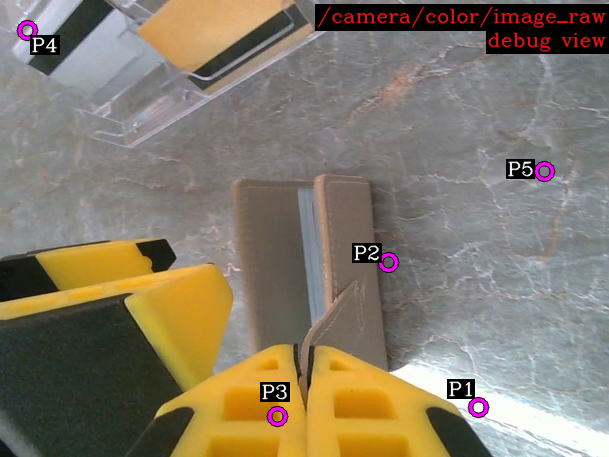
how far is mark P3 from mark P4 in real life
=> Best guess: 0.277m.
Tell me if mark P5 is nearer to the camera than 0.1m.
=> nope
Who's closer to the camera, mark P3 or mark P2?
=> Closer: mark P3
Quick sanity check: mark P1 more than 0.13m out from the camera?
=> yep
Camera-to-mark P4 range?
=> Approximately 0.226m.
